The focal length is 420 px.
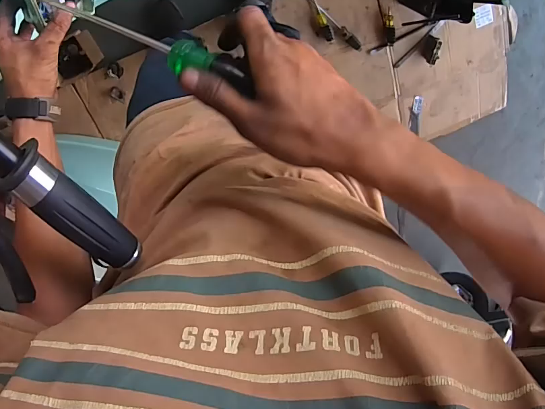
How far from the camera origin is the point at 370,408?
0.188 m

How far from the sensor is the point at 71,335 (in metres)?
0.225

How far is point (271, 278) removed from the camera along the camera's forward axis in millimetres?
265

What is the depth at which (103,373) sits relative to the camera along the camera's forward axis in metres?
0.193

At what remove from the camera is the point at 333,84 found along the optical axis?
268 millimetres

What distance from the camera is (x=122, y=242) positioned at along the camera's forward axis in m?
0.290

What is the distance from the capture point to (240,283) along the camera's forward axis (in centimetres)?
26.5

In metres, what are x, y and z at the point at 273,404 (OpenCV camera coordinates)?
(0.006, 0.103, 0.199)

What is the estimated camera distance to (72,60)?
1124 mm

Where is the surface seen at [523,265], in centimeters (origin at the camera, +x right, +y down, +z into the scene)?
(18.1, 4.7, 25.4)

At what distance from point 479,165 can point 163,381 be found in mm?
2182

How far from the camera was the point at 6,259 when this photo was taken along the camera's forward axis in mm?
279

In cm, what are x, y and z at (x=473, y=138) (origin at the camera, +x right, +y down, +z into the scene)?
(101.8, -28.2, 187.5)
